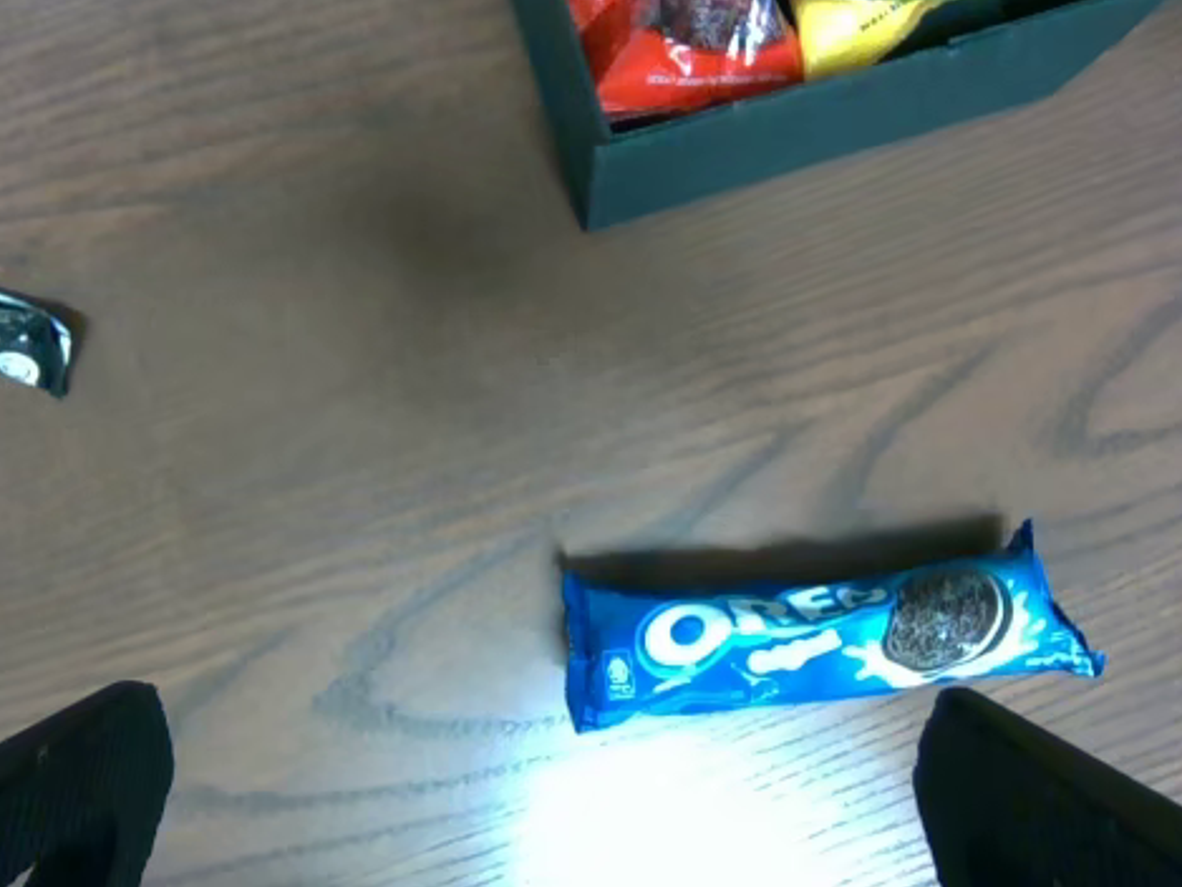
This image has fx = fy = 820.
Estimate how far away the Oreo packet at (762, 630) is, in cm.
28.0
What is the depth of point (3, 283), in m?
0.335
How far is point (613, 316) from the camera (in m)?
0.331
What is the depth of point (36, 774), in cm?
7.3
